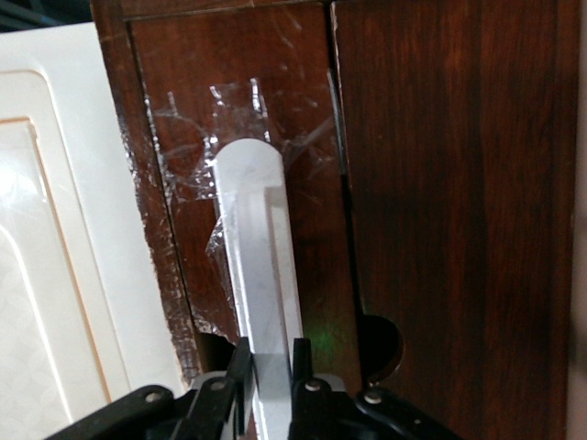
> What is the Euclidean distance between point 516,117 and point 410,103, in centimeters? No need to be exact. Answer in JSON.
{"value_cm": 5}
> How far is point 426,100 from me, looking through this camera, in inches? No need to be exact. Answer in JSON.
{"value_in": 6}
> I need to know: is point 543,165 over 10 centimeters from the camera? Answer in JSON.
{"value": true}
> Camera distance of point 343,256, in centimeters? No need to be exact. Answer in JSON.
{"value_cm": 17}
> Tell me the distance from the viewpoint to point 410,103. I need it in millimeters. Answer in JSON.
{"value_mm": 155}
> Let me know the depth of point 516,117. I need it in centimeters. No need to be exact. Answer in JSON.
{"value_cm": 16}
